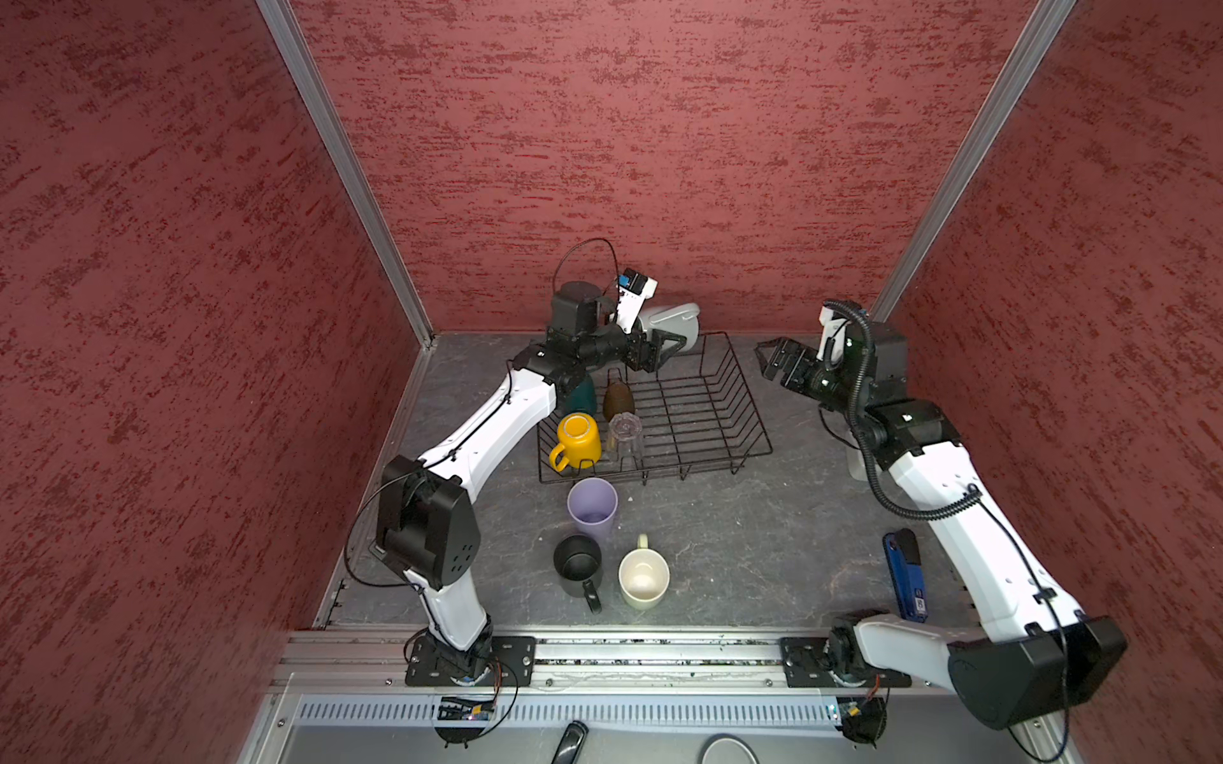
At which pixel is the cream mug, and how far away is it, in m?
(644, 575), 0.827 m
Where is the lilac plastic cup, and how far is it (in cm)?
(593, 501), 83.2 cm
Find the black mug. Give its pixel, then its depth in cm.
(578, 560), 84.2 cm
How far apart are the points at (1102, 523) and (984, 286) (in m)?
0.446
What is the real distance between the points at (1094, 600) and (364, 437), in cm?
129.8
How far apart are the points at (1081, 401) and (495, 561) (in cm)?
98.7
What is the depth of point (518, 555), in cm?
86.8
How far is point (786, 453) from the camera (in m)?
1.017
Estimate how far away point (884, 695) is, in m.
0.719
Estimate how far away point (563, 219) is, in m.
1.004
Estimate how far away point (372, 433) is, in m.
1.025
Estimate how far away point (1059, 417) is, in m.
0.720
